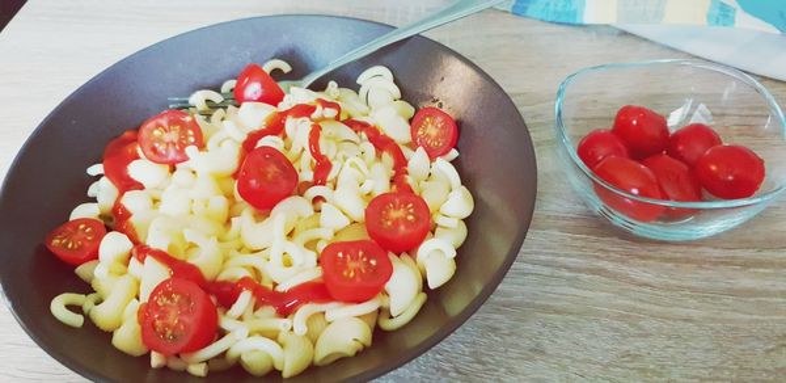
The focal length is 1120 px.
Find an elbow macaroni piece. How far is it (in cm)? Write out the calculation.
Pixel: (341, 340)
Endpoints: (315, 357), (367, 325)
Span in the image = √((367 - 315)² + (357 - 325)²) = 61 px
Real span ≈ 2.3 cm
Depth = focal length · real span / span in the image = 1120 · 2.3 / 61 = 42.2 cm
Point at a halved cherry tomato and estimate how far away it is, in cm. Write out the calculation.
Pixel: (178, 318)
Endpoints: (142, 340), (210, 299)
Span in the image = √((210 - 142)² + (340 - 299)²) = 79 px
Real span ≈ 3.0 cm
Depth = focal length · real span / span in the image = 1120 · 3.0 / 79 = 42.5 cm
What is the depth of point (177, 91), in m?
0.54
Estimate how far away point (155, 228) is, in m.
0.46
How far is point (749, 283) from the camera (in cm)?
46.7
